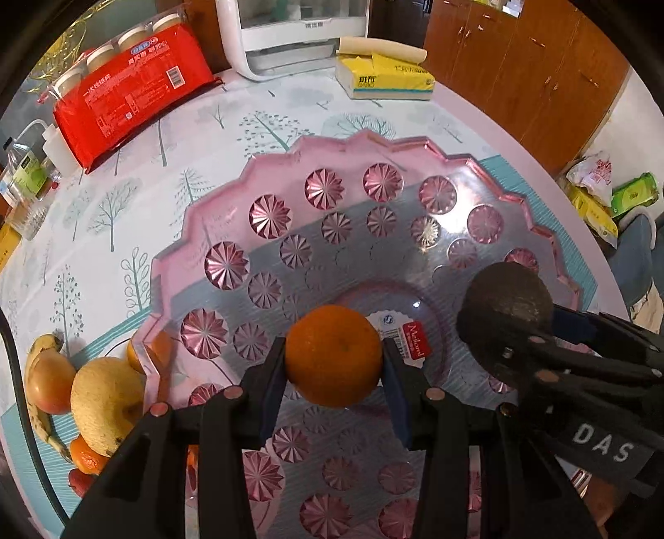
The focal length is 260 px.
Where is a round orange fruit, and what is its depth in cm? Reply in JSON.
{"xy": [333, 345], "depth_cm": 9.6}
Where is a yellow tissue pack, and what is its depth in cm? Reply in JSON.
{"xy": [377, 75], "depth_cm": 26.4}
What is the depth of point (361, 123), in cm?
27.2
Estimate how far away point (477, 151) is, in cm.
26.4
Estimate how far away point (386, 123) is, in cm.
27.6
